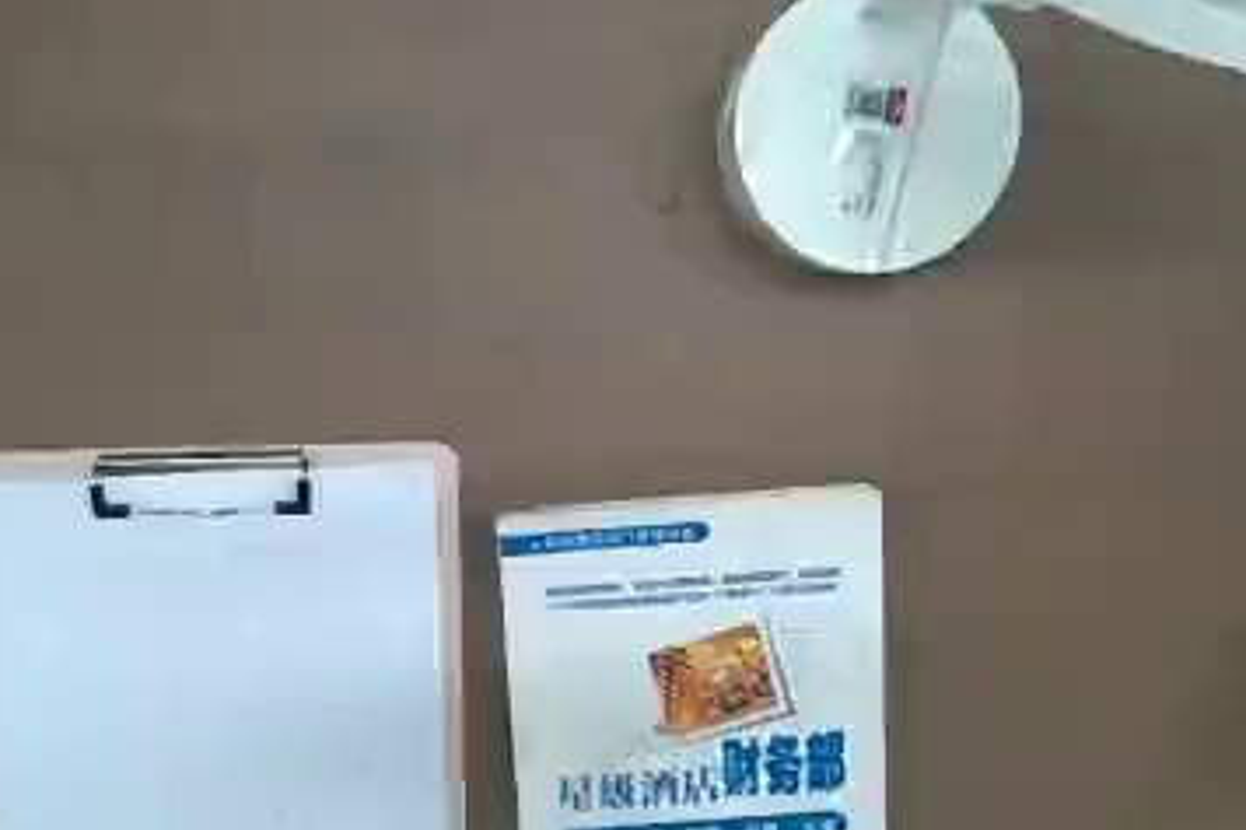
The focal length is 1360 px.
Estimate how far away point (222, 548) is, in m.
0.596
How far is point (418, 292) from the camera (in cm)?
58.3
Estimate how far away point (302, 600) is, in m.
0.603
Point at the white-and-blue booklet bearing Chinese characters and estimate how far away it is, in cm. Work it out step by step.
Position in the image: (698, 740)
Edges: (514, 759), (888, 737)
Span in pixels = sqrt((888 - 514)^2 + (759 - 737)^2) = 375 px
Actual span ≈ 17.1 cm
Distance = focal length * actual span / span in pixels = 1360 * 17.1 / 375 = 62.0 cm
